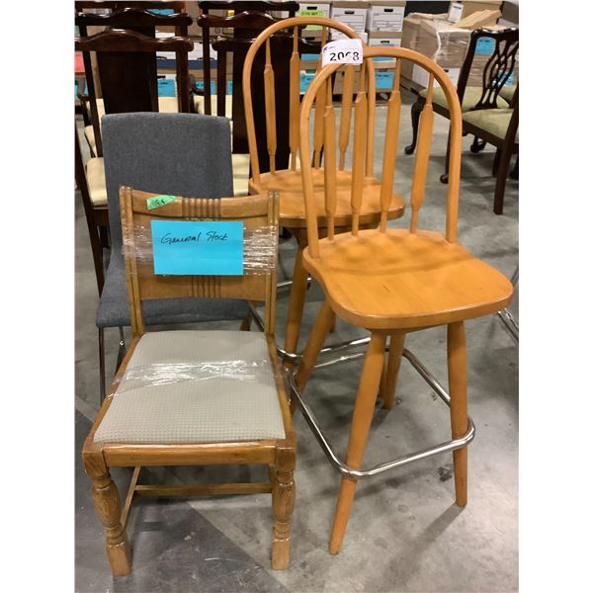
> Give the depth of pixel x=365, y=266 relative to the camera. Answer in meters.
1.92 meters
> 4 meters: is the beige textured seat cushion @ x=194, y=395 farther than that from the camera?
no
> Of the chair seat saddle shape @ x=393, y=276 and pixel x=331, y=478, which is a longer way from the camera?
pixel x=331, y=478
